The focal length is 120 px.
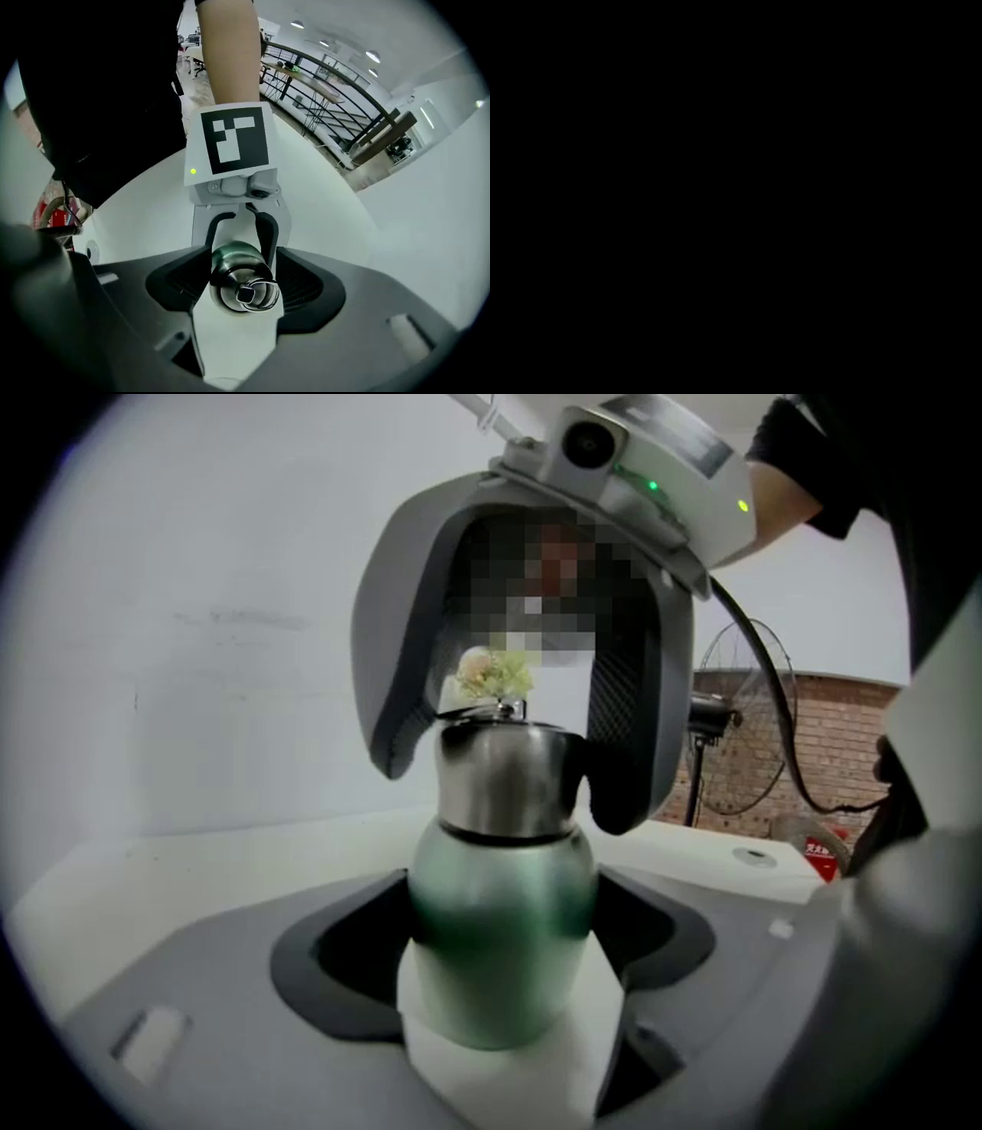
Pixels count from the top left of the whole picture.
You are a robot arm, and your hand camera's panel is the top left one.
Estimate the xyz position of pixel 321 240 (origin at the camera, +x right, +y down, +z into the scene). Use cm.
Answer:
(18.1, 11.4, 23.4)

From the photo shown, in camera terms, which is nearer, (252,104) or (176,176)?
(252,104)

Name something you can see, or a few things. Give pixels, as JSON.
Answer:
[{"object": "lid", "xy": [247, 291]}]

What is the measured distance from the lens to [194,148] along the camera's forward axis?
0.313 feet

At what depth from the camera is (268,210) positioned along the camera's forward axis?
0.439ft

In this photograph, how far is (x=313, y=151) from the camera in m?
0.321

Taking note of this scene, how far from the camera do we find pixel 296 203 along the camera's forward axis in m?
0.256

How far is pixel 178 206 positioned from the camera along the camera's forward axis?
217 millimetres

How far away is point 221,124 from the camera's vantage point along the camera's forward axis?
9.4 cm

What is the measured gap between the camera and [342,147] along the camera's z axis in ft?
4.716

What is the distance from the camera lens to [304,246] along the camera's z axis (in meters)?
0.224

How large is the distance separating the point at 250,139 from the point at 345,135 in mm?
2334

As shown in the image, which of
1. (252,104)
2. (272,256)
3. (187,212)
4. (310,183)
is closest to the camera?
(252,104)

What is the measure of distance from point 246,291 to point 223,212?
3.25 inches

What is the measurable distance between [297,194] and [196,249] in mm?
255

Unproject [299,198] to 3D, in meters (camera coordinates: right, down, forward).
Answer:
(0.131, 0.014, 0.262)

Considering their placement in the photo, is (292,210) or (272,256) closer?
(272,256)
